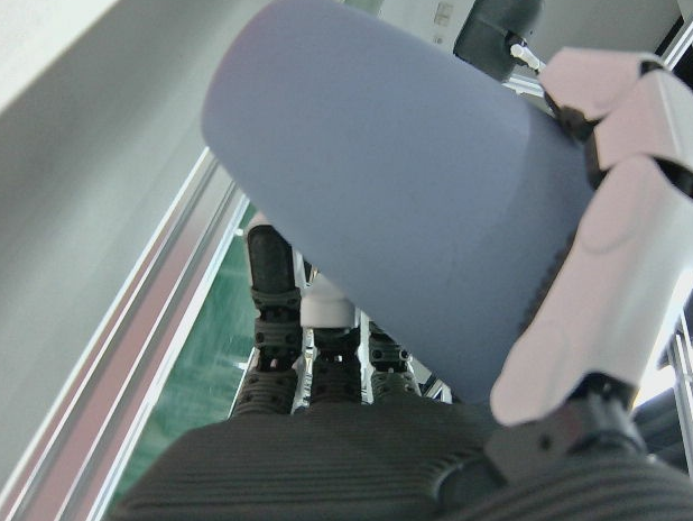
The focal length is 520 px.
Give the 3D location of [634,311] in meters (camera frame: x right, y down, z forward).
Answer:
(0.045, 0.008, 0.081)

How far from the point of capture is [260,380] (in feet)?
0.58

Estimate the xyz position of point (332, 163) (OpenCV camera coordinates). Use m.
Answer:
(-0.003, -0.021, 0.114)

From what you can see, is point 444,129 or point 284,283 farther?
point 284,283

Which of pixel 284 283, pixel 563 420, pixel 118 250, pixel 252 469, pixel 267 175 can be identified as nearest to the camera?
pixel 563 420

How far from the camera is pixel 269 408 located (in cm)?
16.8

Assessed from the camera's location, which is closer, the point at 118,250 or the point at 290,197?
the point at 290,197

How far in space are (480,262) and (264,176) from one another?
0.06m

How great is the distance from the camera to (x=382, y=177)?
11.1 cm

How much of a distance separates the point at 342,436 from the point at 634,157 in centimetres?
7.6

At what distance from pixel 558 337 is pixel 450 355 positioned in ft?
0.12

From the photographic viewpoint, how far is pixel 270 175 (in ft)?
0.41

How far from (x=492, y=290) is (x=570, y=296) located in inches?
0.91

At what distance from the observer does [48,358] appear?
60.4 centimetres

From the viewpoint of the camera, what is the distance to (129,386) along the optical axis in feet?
1.03

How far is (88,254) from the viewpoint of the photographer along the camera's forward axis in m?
0.63

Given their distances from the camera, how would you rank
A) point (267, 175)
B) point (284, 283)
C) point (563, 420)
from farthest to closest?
point (284, 283), point (267, 175), point (563, 420)

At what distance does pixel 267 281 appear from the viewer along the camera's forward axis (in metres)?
0.20

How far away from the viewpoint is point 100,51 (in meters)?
0.55

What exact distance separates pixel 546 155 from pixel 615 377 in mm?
50

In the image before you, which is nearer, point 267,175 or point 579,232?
point 579,232

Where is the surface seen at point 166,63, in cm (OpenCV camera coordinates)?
(-24.2, -26.5, 70.4)

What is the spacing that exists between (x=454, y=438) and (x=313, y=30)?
0.10 meters
